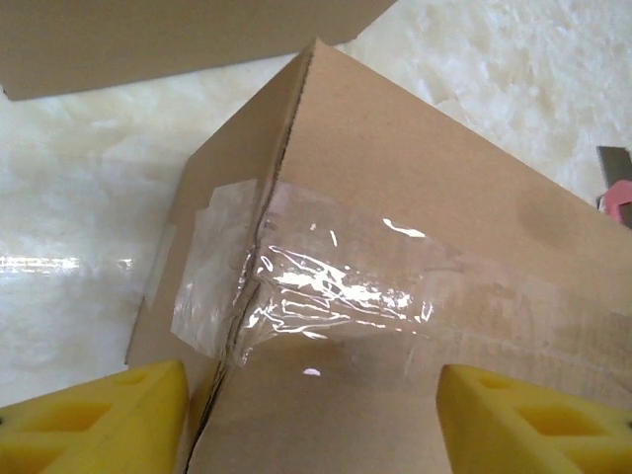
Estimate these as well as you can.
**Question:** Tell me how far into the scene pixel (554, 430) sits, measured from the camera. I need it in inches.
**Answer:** approx. 2.8in

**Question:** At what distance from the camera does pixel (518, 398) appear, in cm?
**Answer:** approx. 7.2cm

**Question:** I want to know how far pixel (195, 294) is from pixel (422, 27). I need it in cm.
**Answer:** approx. 32.7cm

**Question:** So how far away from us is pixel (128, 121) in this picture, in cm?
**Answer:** approx. 23.0cm

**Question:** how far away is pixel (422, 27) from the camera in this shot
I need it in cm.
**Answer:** approx. 33.9cm

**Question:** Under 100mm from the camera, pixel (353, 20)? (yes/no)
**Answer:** no

